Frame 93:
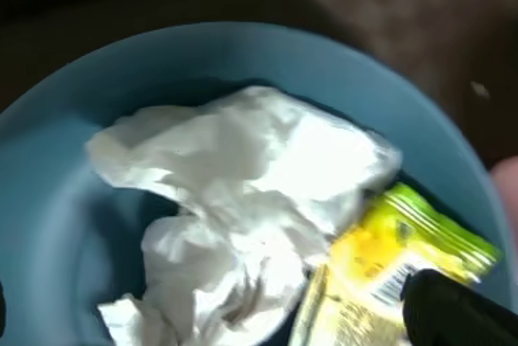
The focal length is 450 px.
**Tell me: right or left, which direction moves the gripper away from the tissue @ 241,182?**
left

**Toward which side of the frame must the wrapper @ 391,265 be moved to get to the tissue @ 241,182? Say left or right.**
left

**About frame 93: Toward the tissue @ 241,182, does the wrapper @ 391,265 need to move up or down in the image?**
up

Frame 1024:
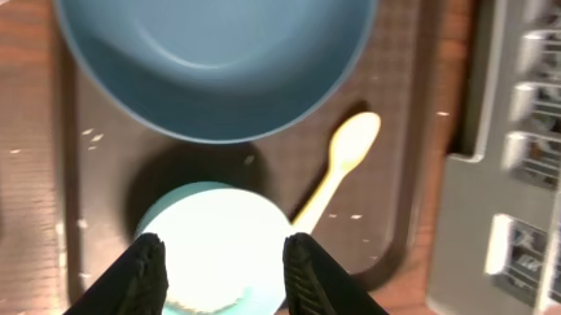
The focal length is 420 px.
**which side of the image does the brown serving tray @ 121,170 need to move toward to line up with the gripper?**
right

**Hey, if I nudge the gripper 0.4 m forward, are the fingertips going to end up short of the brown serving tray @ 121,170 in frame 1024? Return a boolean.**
false

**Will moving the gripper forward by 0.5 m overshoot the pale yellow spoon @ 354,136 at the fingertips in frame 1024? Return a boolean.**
true

